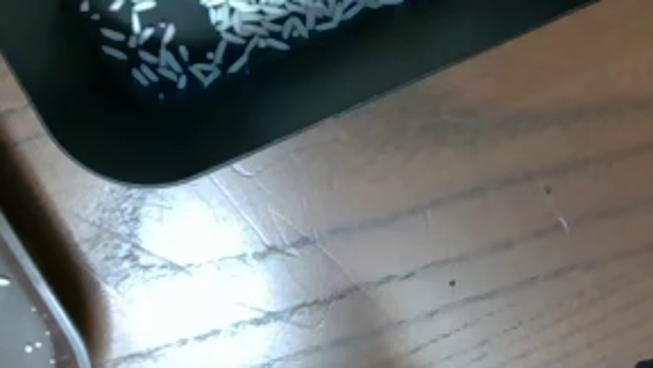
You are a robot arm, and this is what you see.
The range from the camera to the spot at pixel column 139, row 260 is 225 millimeters.
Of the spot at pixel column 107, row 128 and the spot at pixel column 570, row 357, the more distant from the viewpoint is the spot at pixel column 570, row 357.
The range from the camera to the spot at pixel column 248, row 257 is 228 millimeters.
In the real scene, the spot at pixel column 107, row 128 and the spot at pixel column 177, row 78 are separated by 27 millimeters, point to point.
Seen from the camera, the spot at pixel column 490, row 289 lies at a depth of 240 millimeters.
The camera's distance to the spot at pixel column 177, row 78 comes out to 200 millimeters.
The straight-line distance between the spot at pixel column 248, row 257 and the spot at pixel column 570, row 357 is 112 millimeters.
